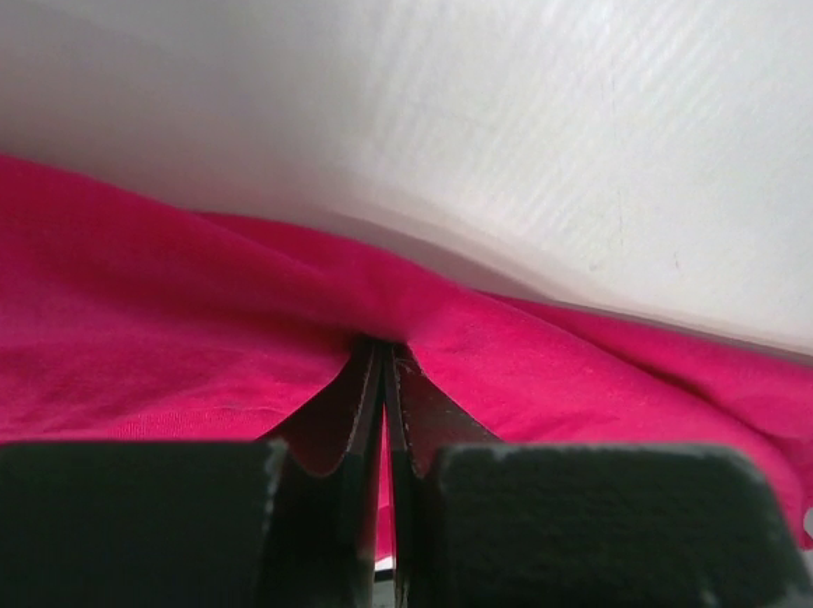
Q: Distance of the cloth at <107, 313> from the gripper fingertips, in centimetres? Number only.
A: 6.8
